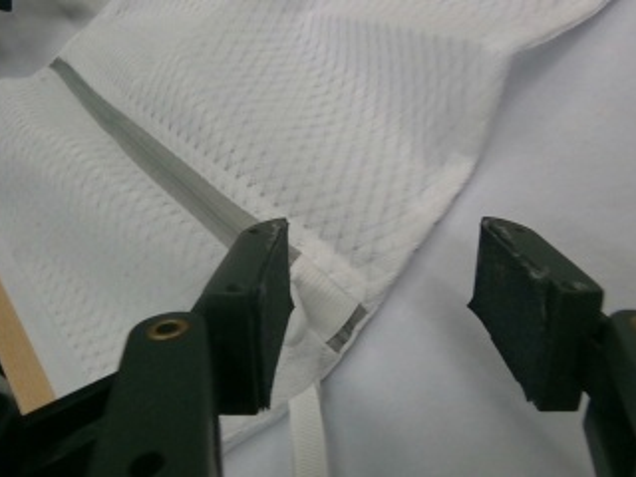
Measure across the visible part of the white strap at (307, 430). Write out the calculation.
True size ≈ 1.1 cm
Endpoints: (291, 432), (323, 430)
Size in the image = √((323 − 291)² + (432 − 430)²) = 32 px
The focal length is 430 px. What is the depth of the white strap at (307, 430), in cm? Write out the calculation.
Depth = focal length × true size ÷ size in the image = 430 × 1.1 ÷ 32 = 14.8 cm
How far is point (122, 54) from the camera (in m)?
0.268
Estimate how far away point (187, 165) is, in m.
0.202
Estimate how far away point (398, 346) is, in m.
0.138
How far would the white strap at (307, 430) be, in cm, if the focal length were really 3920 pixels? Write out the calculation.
Depth = focal length × true size ÷ size in the image = 3920 × 1.1 ÷ 32 = 134.8 cm
